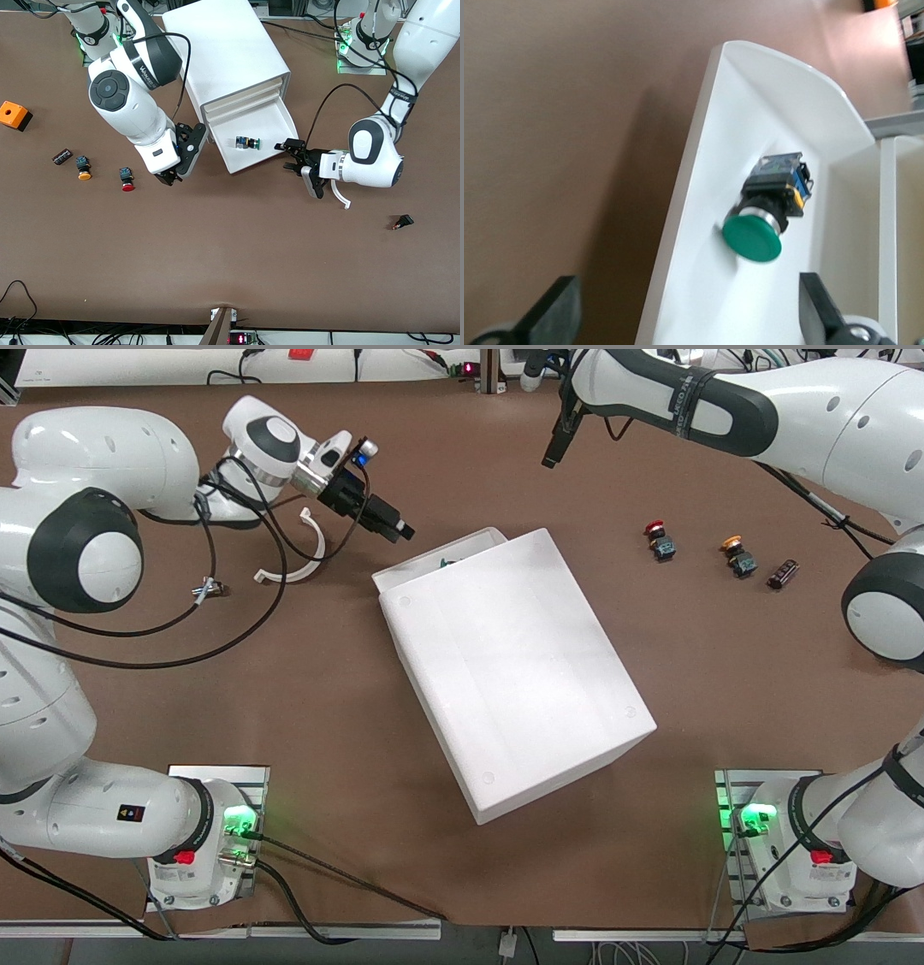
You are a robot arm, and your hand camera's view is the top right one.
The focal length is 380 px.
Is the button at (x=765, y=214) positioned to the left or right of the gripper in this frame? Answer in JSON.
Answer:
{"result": "right"}
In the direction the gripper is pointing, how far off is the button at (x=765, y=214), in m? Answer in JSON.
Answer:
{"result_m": 0.076}
